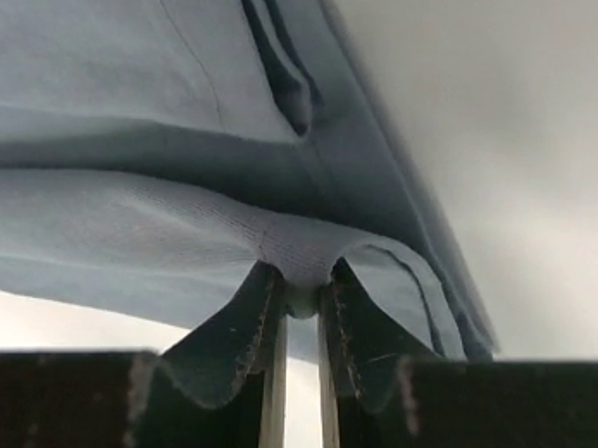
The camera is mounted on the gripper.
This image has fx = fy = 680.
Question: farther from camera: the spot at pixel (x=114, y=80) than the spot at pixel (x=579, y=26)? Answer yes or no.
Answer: yes

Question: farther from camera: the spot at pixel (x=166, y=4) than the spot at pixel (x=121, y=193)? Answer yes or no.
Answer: no

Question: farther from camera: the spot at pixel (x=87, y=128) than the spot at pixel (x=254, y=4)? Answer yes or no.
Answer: yes

